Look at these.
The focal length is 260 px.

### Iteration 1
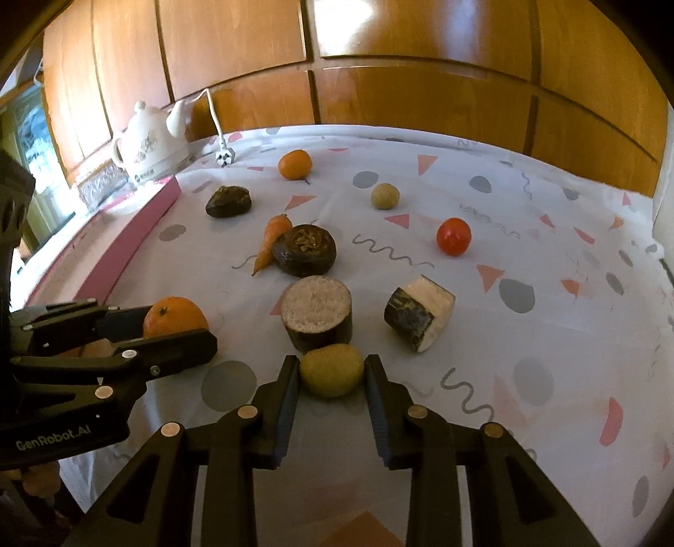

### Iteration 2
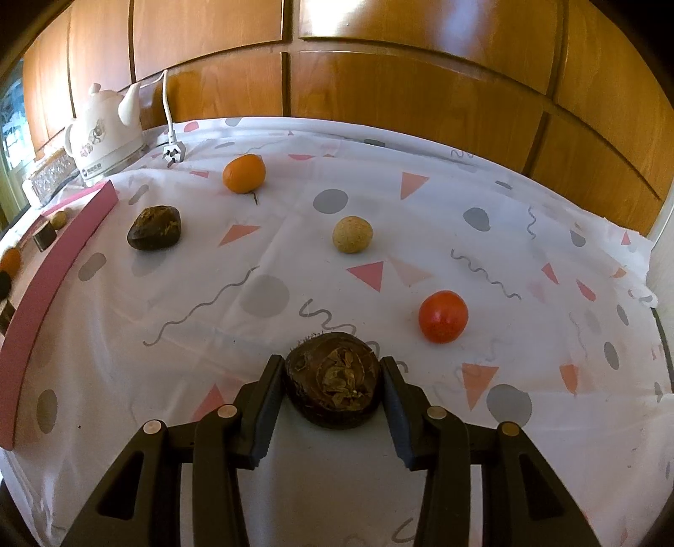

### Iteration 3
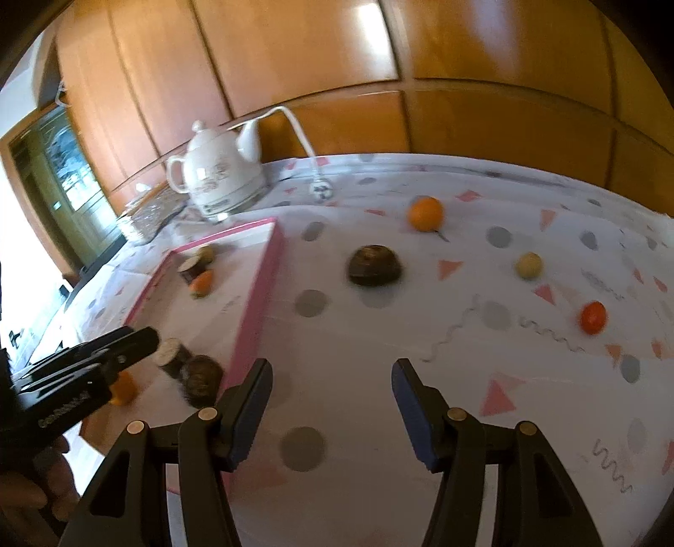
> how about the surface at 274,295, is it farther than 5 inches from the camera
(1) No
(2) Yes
2
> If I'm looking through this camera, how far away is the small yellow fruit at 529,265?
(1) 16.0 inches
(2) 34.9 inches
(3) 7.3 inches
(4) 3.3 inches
3
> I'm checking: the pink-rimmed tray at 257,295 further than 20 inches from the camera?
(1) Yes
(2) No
2
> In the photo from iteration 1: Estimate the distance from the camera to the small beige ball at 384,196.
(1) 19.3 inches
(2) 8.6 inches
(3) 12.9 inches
2
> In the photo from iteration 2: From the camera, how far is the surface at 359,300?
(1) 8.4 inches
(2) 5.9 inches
2
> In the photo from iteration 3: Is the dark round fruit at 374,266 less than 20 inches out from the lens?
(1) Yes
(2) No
1
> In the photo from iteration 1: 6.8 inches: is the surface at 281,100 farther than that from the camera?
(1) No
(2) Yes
2
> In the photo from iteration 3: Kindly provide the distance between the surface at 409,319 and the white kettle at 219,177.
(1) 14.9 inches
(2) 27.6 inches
1
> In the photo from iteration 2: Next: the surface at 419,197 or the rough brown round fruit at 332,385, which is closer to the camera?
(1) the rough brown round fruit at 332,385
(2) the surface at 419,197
1
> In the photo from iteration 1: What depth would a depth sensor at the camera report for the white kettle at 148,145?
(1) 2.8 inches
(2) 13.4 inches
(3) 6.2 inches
2
